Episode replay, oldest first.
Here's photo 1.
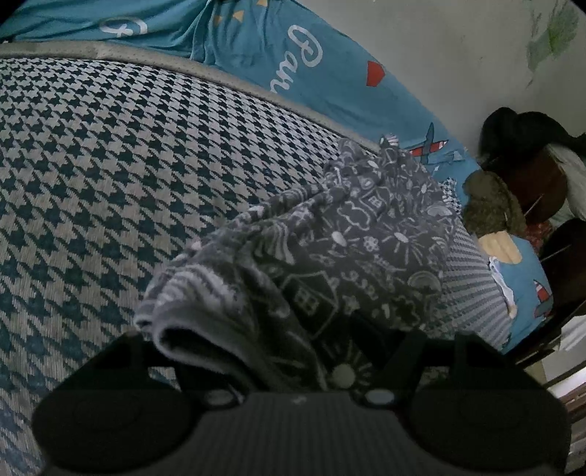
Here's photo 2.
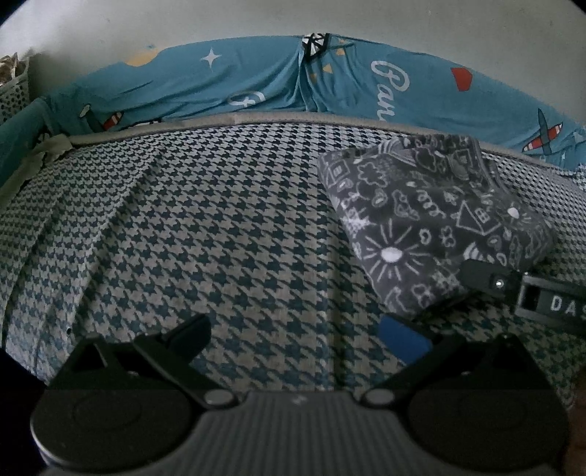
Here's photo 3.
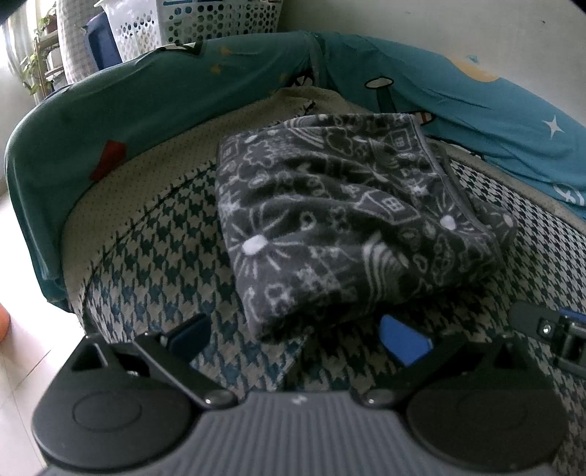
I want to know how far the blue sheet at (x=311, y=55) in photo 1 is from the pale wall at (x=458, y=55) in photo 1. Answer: 50.3 cm
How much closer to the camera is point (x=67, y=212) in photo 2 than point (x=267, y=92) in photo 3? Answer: 11.8 cm
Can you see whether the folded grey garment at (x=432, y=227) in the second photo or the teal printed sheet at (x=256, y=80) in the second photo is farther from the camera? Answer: The teal printed sheet
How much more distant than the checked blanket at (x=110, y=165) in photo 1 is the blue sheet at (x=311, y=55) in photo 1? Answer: 21.2 cm
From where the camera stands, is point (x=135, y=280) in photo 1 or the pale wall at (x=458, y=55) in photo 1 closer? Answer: Point (x=135, y=280) in photo 1
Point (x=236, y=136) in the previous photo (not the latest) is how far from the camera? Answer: 43.5 cm
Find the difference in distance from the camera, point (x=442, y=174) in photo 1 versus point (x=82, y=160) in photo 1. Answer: 65.4 cm
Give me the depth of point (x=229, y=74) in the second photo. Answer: 44.7 cm
